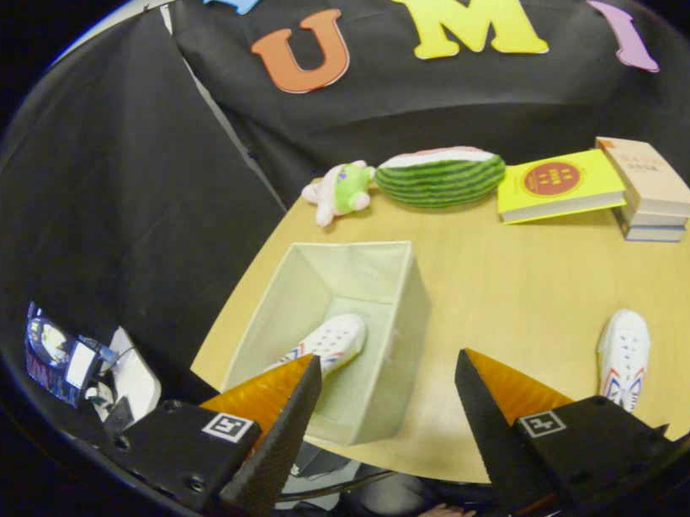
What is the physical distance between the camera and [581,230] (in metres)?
0.38

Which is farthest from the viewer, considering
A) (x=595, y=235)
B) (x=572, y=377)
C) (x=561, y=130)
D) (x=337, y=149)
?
(x=337, y=149)

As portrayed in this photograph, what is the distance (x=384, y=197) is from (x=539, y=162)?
420 mm

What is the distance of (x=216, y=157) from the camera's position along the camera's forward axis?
86.7 cm

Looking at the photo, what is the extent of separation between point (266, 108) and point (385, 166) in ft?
1.73

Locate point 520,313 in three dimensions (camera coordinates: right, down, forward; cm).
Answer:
(26.1, 10.1, 34.1)

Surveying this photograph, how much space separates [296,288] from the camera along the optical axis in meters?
0.40

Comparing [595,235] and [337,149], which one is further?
[337,149]

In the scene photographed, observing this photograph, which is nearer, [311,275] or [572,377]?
[572,377]

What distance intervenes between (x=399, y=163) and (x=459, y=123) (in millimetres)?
276

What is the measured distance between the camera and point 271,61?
0.58 meters

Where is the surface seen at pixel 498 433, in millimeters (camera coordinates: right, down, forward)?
(53, 76, 67)

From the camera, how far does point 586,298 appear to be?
0.29m

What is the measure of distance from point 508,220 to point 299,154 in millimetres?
716

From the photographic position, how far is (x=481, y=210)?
1.751ft

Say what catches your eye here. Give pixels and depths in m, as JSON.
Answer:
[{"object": "small plush toy", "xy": [342, 191], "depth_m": 0.604}, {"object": "watermelon-slice cushion", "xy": [440, 176], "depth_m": 0.481}, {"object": "light wood-grain desk", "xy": [513, 298], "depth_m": 0.363}, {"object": "yellow book", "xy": [559, 185], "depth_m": 0.383}, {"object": "storage box", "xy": [379, 381], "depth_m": 0.237}]

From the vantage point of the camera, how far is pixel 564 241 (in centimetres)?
38.5

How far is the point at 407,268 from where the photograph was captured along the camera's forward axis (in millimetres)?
308
